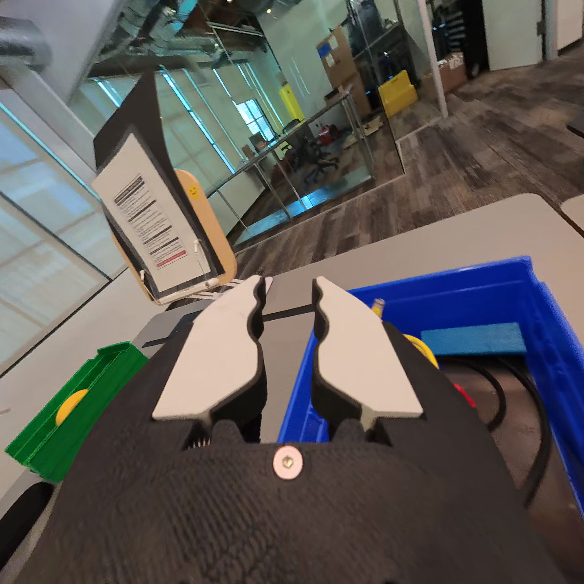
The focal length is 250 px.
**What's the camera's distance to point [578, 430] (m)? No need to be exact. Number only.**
0.16

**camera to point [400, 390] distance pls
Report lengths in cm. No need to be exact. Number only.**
7

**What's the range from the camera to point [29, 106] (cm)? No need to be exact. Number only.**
268

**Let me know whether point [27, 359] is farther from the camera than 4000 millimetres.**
no

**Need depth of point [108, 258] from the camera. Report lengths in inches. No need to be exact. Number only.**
120

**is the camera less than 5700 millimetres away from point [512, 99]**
yes

